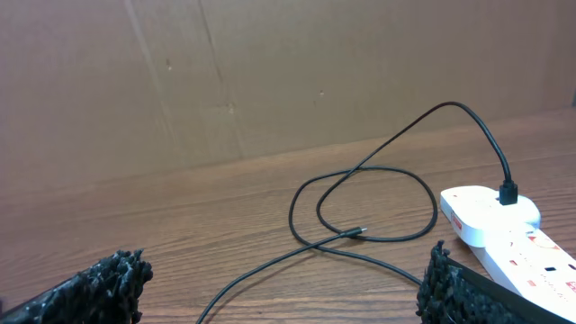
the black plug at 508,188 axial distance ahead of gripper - 16.6 centimetres
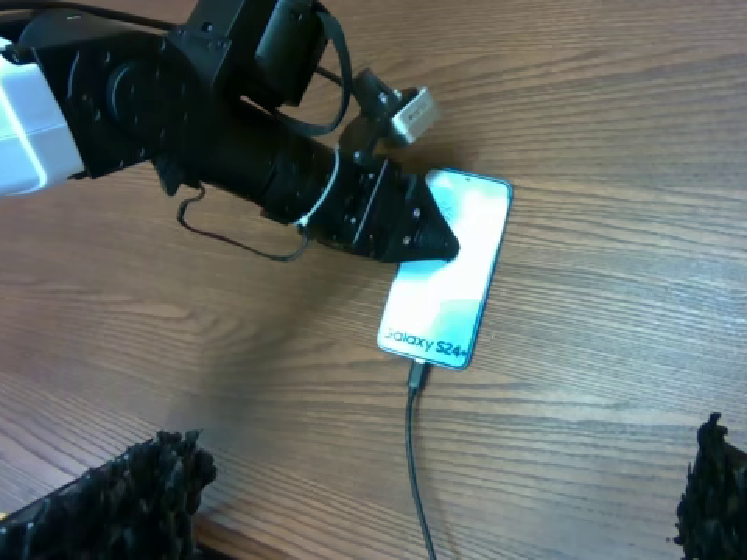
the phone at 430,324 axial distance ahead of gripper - 29.0 centimetres
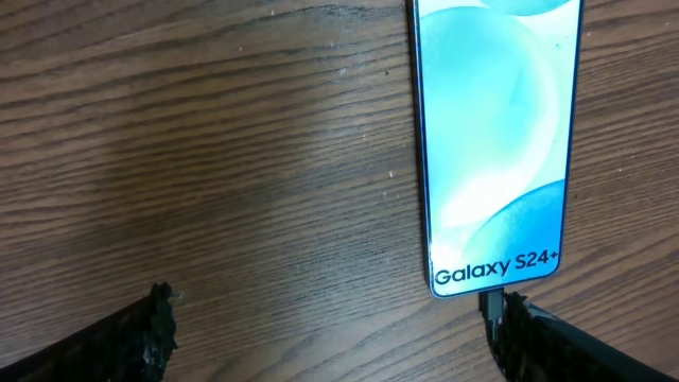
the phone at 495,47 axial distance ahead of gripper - 9.1 centimetres
